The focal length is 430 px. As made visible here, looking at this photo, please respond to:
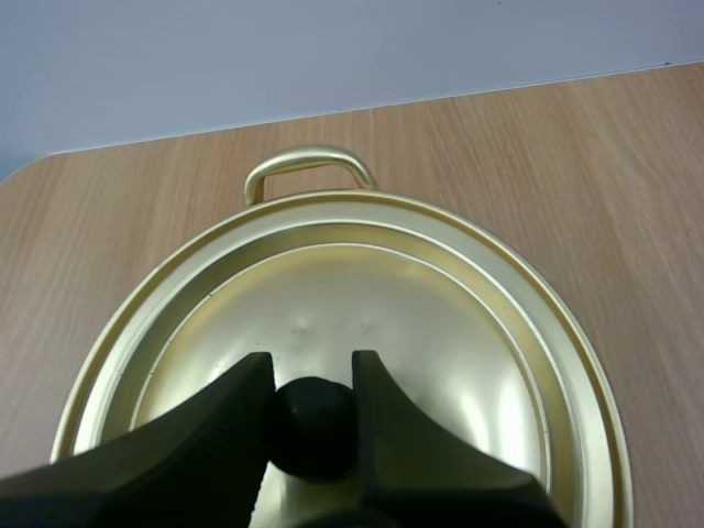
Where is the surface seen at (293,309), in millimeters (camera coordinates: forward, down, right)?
(158, 17, -25)

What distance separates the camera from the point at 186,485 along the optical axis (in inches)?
2.81

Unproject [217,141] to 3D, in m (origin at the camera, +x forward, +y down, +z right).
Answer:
(0.306, -0.087, -0.102)

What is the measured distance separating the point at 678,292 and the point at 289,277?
0.617 ft

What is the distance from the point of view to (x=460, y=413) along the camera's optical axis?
0.135 m

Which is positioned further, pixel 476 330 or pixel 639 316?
pixel 639 316

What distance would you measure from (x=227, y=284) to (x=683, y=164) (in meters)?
0.251

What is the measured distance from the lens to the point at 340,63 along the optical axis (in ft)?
0.859

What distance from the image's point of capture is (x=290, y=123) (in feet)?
0.986

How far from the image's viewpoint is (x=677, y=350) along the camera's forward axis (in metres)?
0.196

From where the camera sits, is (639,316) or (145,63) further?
(145,63)

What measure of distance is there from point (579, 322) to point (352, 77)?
0.196 m

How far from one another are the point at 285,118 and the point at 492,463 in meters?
0.283

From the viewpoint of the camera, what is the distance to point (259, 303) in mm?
160

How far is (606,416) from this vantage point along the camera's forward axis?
122 mm

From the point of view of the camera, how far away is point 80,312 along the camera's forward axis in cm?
26.1

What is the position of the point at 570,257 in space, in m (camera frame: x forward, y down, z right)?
(0.224, -0.003, 0.111)

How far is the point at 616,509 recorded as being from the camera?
11.4 cm

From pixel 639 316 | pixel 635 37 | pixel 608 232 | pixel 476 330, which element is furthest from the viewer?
pixel 635 37

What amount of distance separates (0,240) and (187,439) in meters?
0.321

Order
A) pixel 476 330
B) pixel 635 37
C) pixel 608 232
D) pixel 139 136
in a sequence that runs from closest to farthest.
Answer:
pixel 476 330
pixel 608 232
pixel 635 37
pixel 139 136

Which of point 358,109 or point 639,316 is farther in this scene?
point 358,109

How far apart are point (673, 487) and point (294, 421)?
0.548ft
